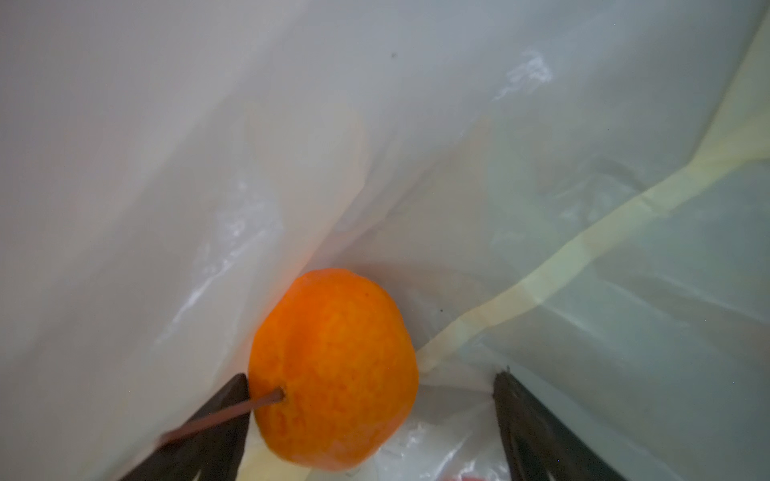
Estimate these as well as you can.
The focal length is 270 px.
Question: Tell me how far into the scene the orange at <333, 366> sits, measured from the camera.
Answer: ~78 millimetres

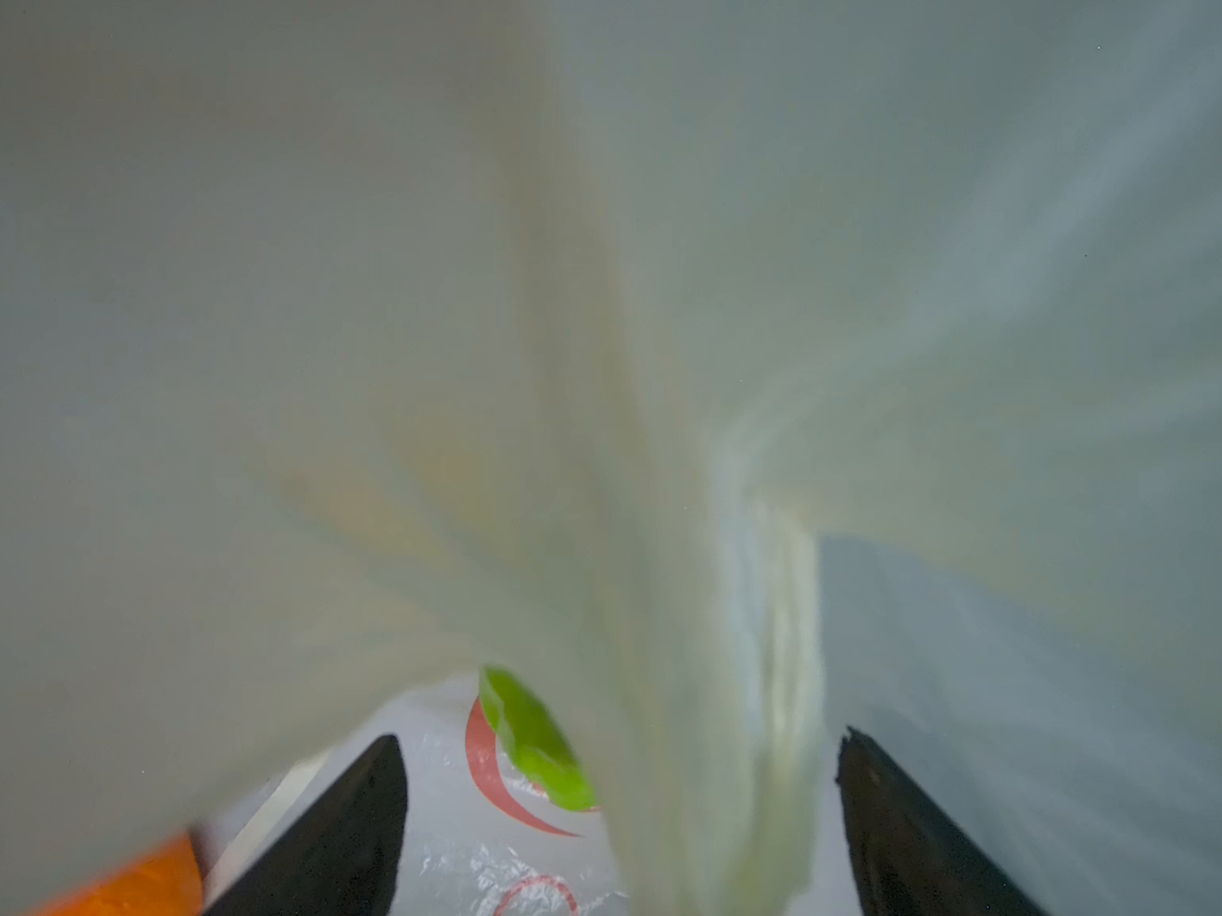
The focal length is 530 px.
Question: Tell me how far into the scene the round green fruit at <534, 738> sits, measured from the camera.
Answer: ~176 millimetres

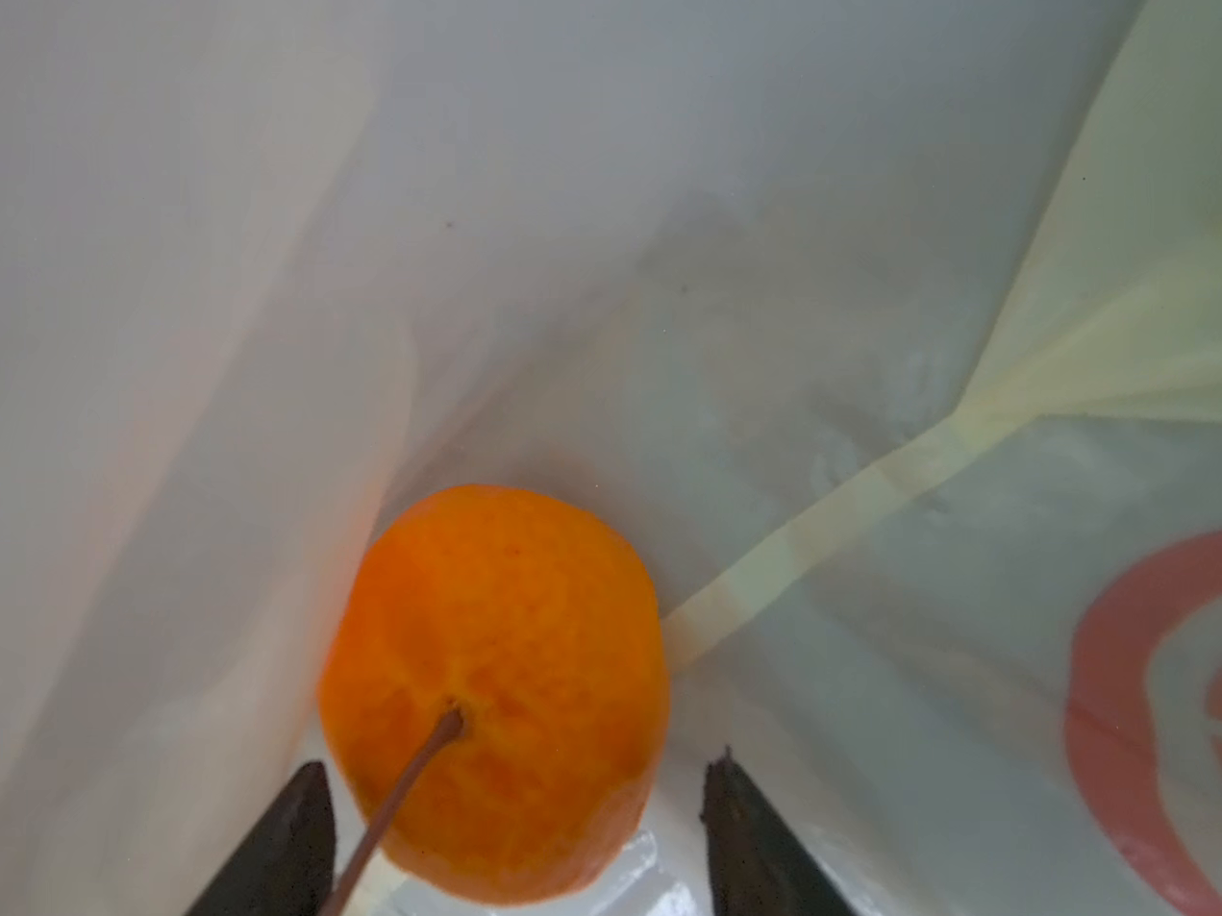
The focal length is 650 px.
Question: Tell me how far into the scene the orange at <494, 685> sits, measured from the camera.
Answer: ~102 millimetres

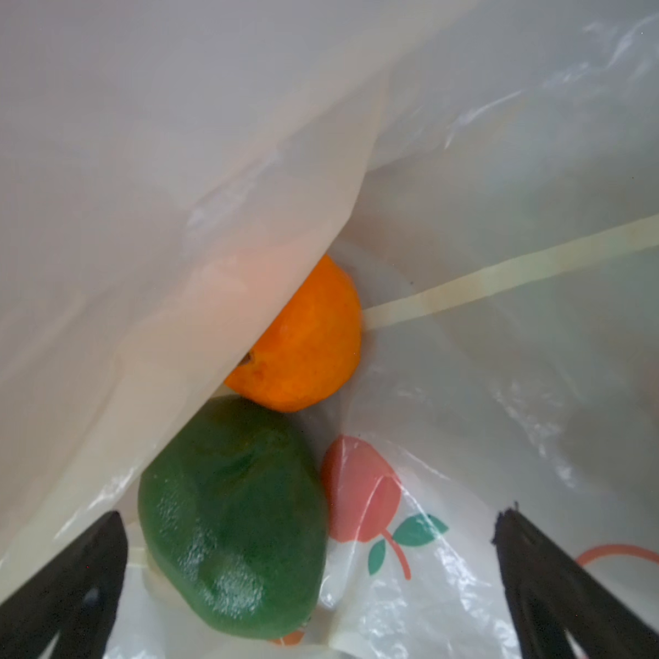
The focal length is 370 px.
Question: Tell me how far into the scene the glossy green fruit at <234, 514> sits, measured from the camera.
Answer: ~137 millimetres

